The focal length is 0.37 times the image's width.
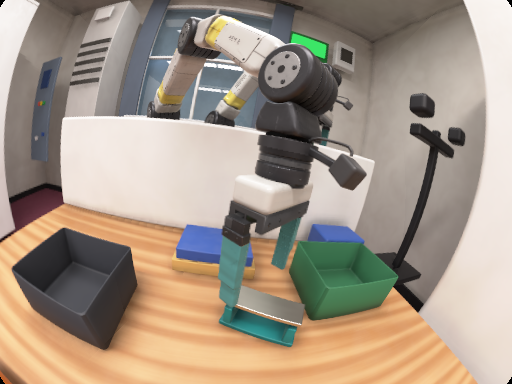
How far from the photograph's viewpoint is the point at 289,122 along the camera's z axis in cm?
17.1

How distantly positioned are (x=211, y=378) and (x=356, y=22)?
331.8 centimetres

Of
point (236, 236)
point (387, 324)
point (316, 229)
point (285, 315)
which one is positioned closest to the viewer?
point (236, 236)

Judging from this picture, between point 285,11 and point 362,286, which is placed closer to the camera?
point 362,286

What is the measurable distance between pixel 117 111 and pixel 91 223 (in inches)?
85.94

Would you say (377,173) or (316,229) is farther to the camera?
(377,173)

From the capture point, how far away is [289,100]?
6.67 inches

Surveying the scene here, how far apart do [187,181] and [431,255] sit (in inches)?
77.51

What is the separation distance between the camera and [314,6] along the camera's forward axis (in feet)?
5.143

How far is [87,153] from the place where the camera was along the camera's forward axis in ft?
1.559

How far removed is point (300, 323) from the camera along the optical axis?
23.8 centimetres

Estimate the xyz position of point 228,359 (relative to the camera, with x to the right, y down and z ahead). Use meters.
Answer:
(-0.044, 0.265, 0.217)

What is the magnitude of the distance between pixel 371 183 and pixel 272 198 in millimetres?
2477

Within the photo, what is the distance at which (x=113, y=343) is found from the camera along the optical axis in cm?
17.3

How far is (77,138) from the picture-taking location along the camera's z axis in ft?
1.483

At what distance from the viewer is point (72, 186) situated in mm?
493

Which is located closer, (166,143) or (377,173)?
(166,143)

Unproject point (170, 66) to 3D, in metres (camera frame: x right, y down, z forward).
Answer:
(-0.246, -0.361, 0.426)

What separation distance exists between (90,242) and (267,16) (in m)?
2.678

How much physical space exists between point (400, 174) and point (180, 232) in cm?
216.0

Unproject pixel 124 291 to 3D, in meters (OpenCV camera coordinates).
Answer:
(-0.236, 0.179, 0.252)

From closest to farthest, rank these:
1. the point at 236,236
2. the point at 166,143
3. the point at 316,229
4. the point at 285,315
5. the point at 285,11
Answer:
the point at 236,236 → the point at 285,315 → the point at 166,143 → the point at 316,229 → the point at 285,11

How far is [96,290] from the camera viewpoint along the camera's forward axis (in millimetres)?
253
